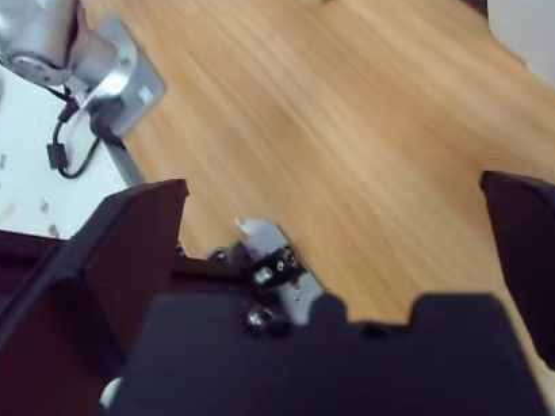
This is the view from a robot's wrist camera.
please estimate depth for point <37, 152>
67.3 cm
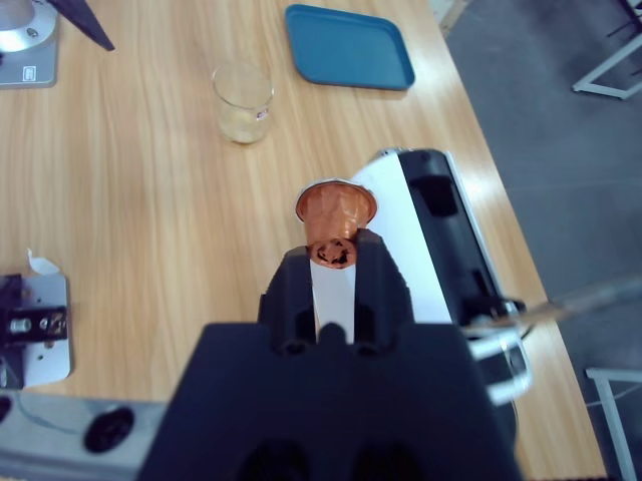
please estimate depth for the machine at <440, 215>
22.7 cm
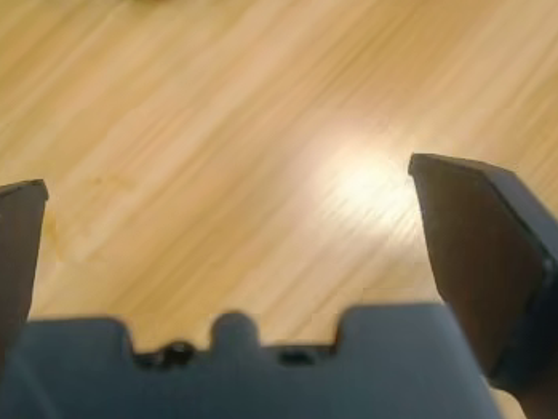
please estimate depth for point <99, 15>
27.8 cm
